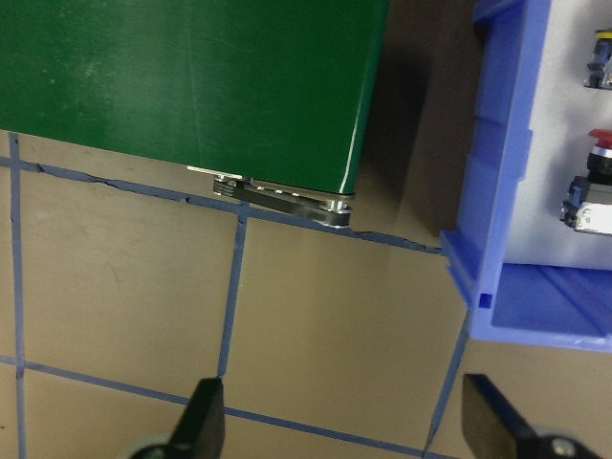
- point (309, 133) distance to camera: 336 millimeters.
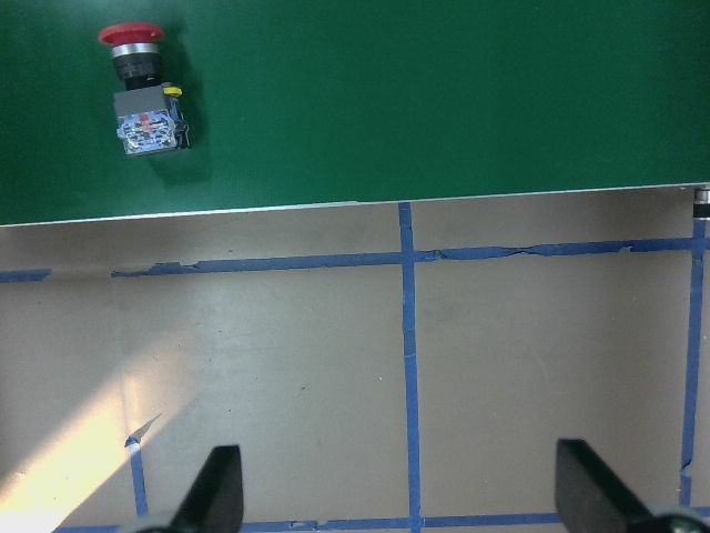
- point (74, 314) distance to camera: 442 millimeters.
